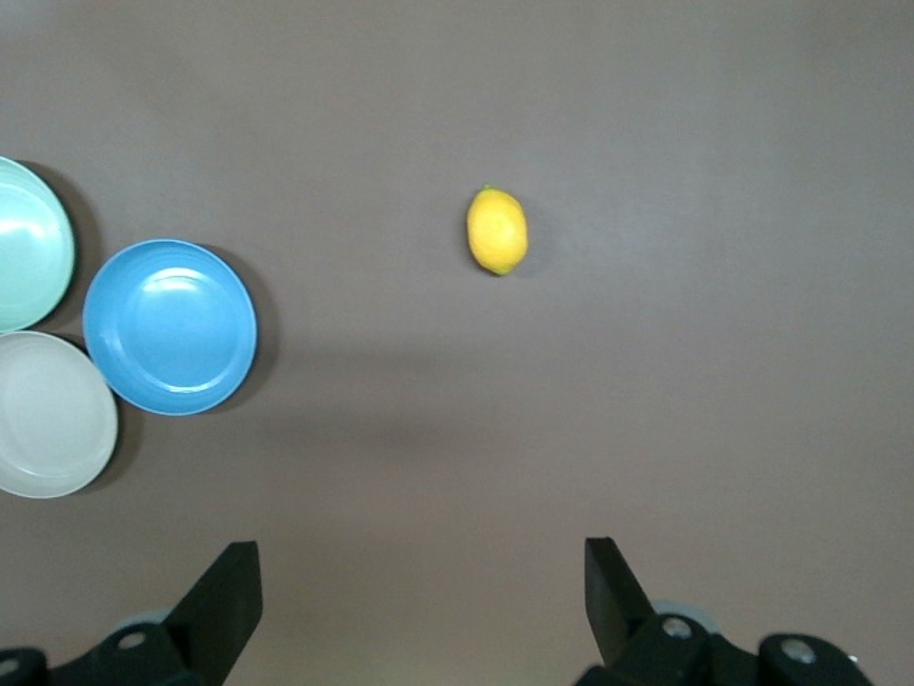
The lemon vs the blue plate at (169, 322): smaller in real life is the lemon.
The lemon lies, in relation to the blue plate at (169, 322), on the right side of it in the image.
